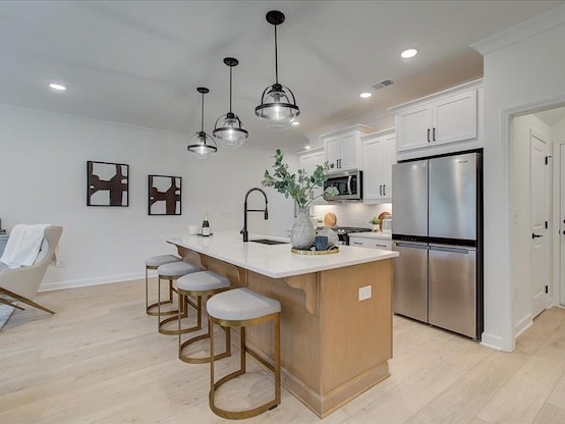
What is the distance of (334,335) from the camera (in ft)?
6.10

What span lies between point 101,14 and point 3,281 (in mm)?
2819

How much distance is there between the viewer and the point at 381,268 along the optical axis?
213cm

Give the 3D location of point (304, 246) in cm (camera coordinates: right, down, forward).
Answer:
(17, 25, 216)

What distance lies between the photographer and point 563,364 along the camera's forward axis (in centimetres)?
222

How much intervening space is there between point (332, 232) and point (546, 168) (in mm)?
3139

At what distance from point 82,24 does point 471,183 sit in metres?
3.59

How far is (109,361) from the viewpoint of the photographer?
8.32 feet

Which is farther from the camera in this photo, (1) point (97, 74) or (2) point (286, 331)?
(1) point (97, 74)

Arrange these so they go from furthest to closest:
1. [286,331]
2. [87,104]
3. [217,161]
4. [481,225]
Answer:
[217,161]
[87,104]
[481,225]
[286,331]

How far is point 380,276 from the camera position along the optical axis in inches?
83.4

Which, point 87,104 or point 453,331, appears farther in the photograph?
point 87,104

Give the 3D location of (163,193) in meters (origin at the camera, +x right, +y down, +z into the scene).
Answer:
(-2.20, -0.35, 5.64)

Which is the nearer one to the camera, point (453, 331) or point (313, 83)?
point (453, 331)

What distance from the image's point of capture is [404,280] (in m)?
3.25

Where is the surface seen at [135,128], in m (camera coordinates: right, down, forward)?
(-2.58, -1.47, 5.39)

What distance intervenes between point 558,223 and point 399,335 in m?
2.57

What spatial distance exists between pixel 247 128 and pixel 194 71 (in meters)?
2.20

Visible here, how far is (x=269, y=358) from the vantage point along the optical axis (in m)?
2.33

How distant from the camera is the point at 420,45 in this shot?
261 cm

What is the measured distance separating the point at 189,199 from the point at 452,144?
15.5 feet

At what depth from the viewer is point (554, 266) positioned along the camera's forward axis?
3521mm

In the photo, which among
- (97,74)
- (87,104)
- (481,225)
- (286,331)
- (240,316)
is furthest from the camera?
(87,104)
